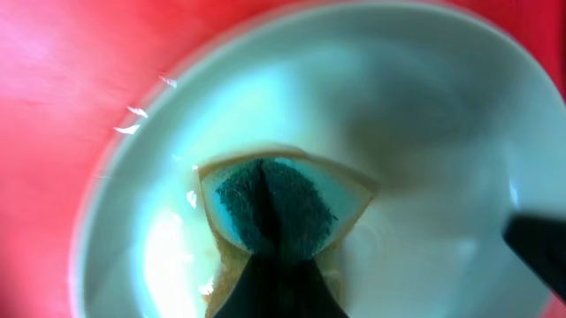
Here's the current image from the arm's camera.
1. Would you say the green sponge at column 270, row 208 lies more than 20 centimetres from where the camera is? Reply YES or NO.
NO
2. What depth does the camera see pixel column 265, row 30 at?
roughly 9.1 centimetres
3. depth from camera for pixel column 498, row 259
roughly 13.2 centimetres
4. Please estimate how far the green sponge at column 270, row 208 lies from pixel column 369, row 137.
roughly 4.7 centimetres
